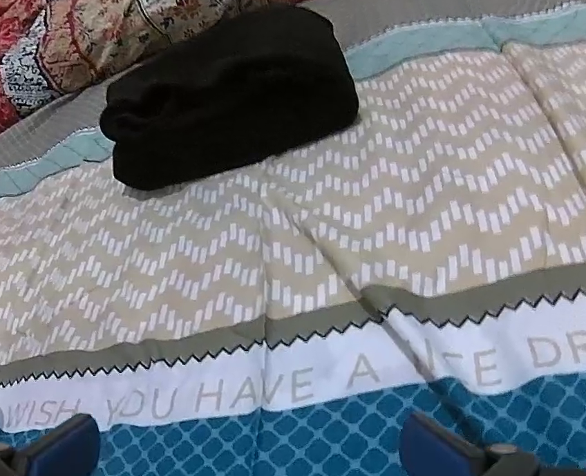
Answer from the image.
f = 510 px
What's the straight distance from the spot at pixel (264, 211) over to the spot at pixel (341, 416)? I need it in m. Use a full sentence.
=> The distance of the spot at pixel (264, 211) from the spot at pixel (341, 416) is about 0.168 meters.
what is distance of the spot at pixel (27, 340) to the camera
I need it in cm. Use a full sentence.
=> Looking through the camera, the spot at pixel (27, 340) is about 32.1 centimeters away.
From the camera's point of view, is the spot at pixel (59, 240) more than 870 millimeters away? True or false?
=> False
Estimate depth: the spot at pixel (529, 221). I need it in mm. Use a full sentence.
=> The spot at pixel (529, 221) sits 247 millimeters from the camera.
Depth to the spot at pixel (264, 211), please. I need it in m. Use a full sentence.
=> From where the picture was taken, the spot at pixel (264, 211) is about 0.340 meters away.
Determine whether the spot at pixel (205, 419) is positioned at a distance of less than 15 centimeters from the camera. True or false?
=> False
